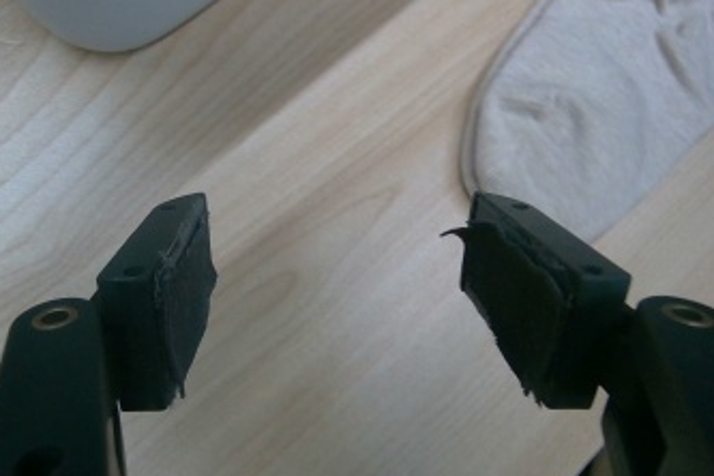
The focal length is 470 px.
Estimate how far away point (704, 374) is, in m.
0.058
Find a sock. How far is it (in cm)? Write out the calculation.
Pixel: (625, 67)
Edge pixels: (526, 19), (693, 143)
Span in the image = √((693 - 526)² + (143 - 19)²) = 208 px
Physical span ≈ 8.8 cm
Distance from the camera = focal length · physical span / span in the image = 470 · 8.8 / 208 = 19.9 cm
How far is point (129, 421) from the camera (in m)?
0.150
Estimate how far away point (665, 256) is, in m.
0.186
